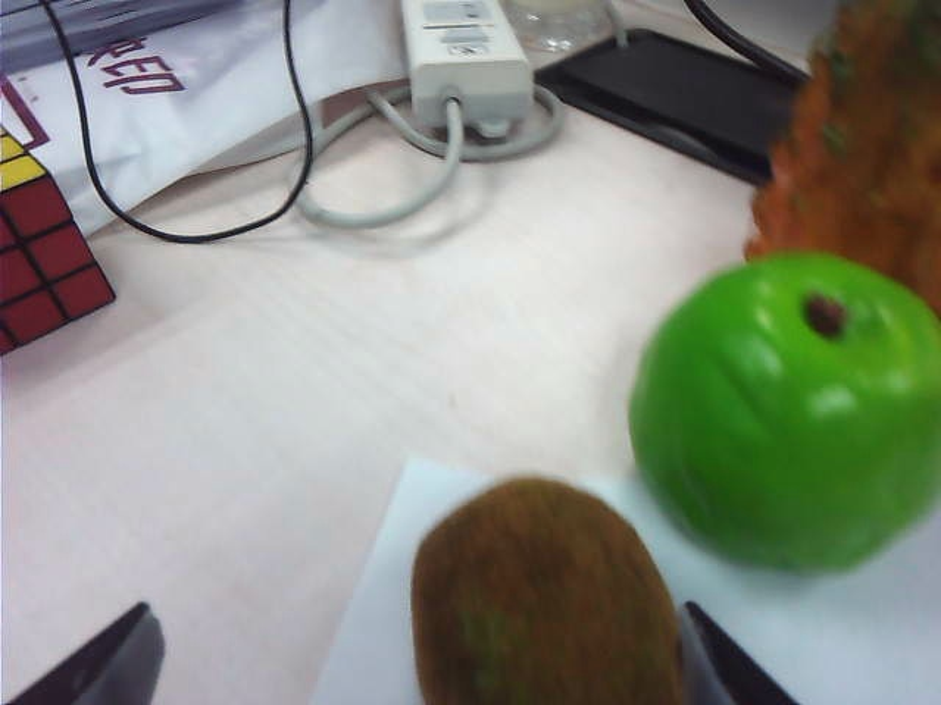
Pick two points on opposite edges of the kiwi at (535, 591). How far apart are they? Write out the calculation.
Actual size ≈ 5.3 cm
Edge pixels: (410, 591), (668, 591)
Size in the image = 668 − 410 = 258 px
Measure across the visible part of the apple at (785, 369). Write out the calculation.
Actual size ≈ 7.9 cm
Edge pixels: (785, 254), (785, 570)
Size in the image = 570 − 254 = 316 px
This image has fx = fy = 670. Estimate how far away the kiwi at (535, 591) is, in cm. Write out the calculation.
Distance from the camera = focal length × actual size / size in the image = 670 × 5.3 / 258 = 13.8 cm
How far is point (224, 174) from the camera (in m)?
0.33
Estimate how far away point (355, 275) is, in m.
0.27
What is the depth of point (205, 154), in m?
0.30
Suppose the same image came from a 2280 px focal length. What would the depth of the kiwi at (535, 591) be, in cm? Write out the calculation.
Distance from the camera = focal length × actual size / size in the image = 2280 × 5.3 / 258 = 46.8 cm
